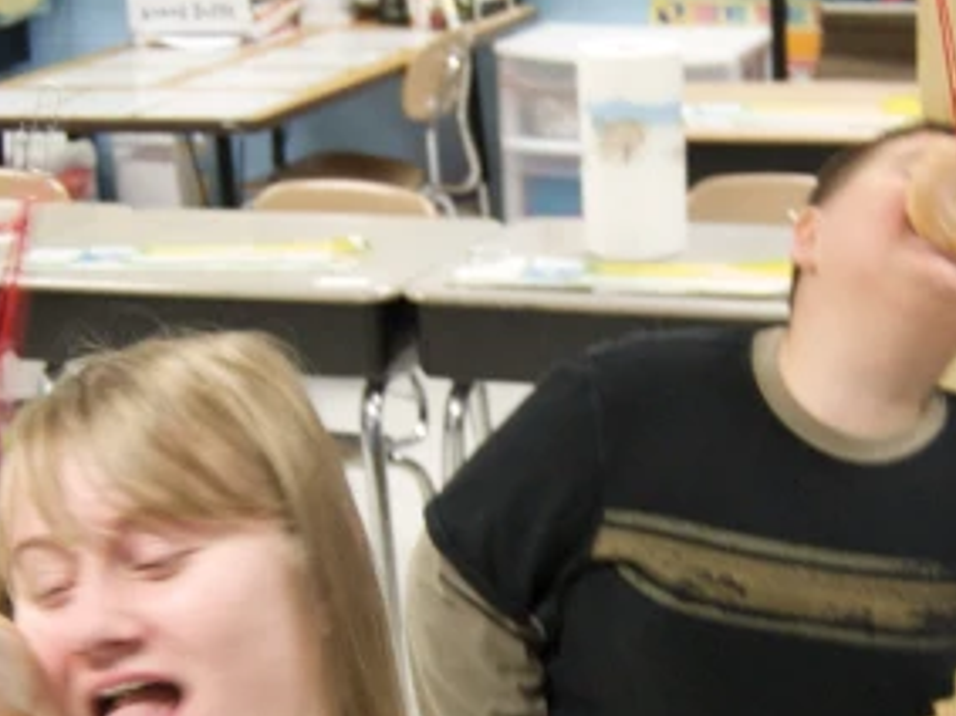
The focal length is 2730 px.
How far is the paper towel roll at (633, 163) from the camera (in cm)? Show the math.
Endpoints: (630, 41), (634, 260)
True span ≈ 30.4 cm
Span in the image = √((634 − 630)² + (260 − 41)²) = 219 px
Depth = focal length × true span / span in the image = 2730 × 30.4 / 219 = 379.0 cm
